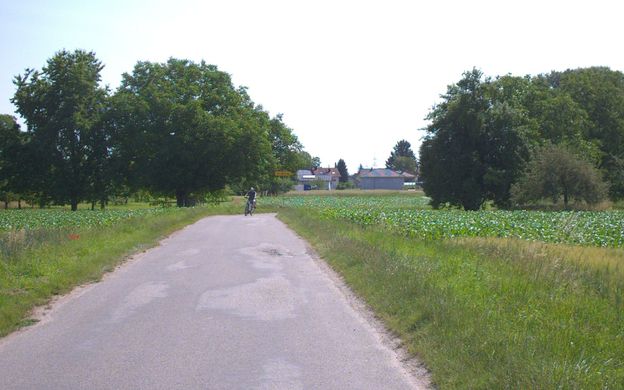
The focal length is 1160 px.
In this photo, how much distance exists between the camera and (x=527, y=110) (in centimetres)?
7915

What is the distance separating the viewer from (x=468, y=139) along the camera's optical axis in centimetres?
7941

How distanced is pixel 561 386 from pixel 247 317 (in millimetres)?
5908

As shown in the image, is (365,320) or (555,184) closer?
(365,320)

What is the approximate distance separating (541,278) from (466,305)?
276cm

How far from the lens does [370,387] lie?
28.1 ft

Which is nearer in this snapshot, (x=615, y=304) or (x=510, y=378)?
(x=510, y=378)

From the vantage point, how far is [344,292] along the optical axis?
15531mm

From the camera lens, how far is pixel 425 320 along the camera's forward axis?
11118mm

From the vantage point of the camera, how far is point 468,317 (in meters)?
10.4

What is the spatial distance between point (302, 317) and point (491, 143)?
68064 mm

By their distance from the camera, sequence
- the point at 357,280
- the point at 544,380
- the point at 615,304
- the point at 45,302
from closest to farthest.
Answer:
the point at 544,380 → the point at 615,304 → the point at 45,302 → the point at 357,280

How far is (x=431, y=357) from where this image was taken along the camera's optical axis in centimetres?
950

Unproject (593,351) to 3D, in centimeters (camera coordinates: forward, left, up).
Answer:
(899, -218, -120)

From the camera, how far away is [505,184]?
3103 inches

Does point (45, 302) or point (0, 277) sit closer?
point (45, 302)

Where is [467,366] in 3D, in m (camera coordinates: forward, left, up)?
(8.83, -1.19, -1.30)

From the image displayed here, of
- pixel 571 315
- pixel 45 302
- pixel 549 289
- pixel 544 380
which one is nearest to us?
pixel 544 380

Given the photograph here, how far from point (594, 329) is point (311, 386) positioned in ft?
9.16

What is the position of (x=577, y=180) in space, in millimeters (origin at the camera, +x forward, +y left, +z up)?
(73293, -16821, 929)

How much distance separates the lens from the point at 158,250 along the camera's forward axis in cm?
2647

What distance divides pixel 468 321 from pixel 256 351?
1.91 m

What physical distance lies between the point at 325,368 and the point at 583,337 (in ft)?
6.99
